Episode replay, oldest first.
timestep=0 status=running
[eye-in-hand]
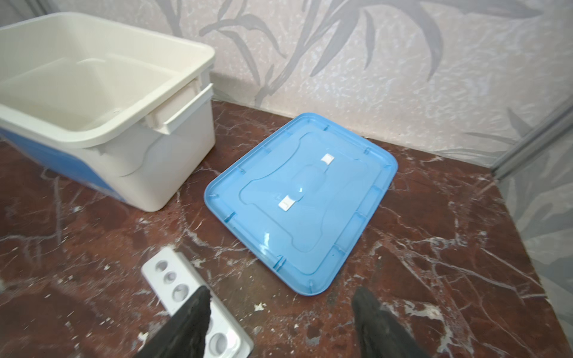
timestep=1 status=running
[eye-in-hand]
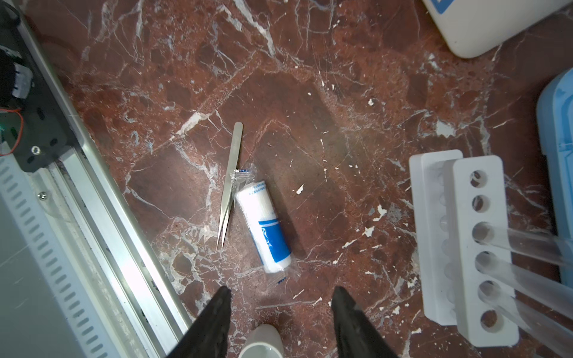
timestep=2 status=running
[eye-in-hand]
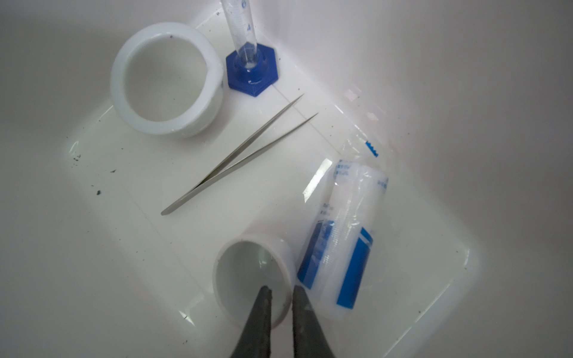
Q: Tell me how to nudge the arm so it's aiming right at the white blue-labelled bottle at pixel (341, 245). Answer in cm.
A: 3.6 centimetres to the right, 0.7 centimetres up.
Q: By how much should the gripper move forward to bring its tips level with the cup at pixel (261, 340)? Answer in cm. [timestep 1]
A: Around 4.5 centimetres.
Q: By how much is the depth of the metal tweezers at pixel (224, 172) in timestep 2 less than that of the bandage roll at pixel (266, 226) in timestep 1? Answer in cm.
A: 4.0 centimetres.
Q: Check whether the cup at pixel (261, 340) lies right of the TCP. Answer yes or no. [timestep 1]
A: No.
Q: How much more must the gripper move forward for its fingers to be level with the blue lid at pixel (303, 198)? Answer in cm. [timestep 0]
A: Around 24.9 centimetres.
